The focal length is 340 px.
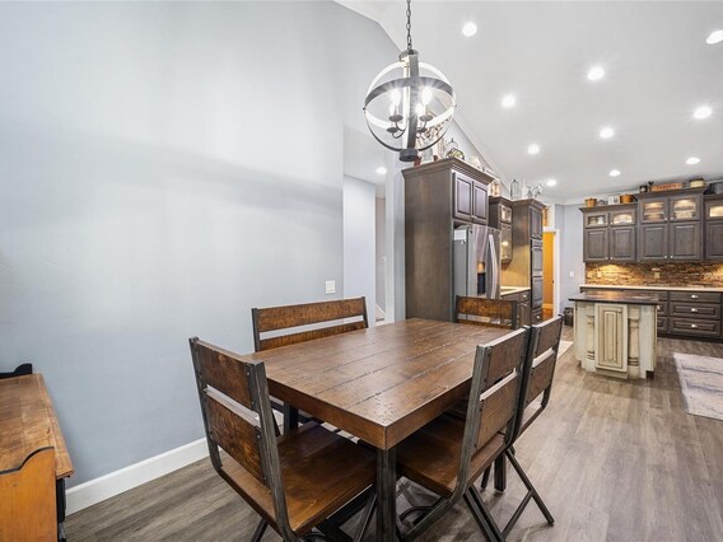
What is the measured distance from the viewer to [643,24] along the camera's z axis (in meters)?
3.20

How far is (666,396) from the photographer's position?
10.6 feet

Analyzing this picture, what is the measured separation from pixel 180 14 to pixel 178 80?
39 centimetres

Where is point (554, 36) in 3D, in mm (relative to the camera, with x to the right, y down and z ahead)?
(1967, -2393, 3451)

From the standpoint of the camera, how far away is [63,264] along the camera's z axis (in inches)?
67.7

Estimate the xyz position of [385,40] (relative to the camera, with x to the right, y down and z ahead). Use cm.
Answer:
(25, -247, 363)

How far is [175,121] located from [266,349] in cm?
149

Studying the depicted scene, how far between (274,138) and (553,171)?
5596 millimetres

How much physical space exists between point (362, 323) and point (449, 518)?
1184mm

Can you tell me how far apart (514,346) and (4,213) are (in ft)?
7.47

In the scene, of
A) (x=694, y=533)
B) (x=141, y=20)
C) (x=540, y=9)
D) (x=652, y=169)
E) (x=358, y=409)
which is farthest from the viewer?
(x=652, y=169)

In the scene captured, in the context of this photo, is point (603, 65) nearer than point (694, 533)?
No

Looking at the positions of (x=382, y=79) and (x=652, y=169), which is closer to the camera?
(x=382, y=79)

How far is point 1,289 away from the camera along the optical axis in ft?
5.14

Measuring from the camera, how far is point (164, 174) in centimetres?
204

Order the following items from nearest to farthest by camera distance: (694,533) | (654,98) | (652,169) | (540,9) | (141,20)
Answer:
(694,533) → (141,20) → (540,9) → (654,98) → (652,169)

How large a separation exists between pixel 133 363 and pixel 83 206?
2.90 ft

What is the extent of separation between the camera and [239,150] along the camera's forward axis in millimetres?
2384

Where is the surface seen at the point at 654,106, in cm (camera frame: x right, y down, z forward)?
(373, -210, 430)

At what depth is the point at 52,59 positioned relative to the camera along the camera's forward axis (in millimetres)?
1676

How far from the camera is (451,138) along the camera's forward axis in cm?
459

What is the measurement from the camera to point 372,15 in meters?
3.41

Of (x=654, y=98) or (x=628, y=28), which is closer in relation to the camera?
(x=628, y=28)
